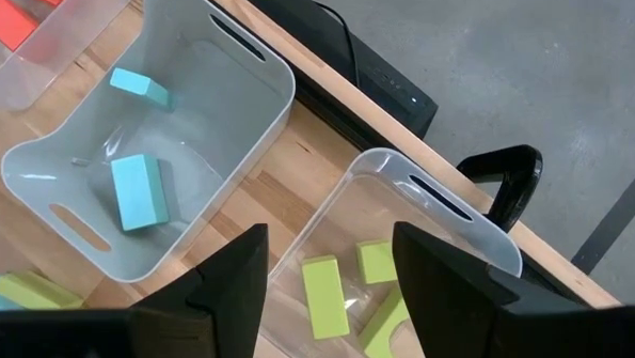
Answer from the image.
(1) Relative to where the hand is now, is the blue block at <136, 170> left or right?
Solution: left
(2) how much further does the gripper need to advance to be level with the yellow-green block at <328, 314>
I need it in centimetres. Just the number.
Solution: 12.8
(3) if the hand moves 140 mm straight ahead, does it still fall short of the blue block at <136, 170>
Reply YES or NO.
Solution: YES.
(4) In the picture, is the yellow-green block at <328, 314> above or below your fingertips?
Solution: Below.
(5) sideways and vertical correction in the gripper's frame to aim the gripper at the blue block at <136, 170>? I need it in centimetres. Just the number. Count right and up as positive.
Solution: (-15.2, -4.1)
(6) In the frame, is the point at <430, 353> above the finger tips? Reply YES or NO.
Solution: NO.
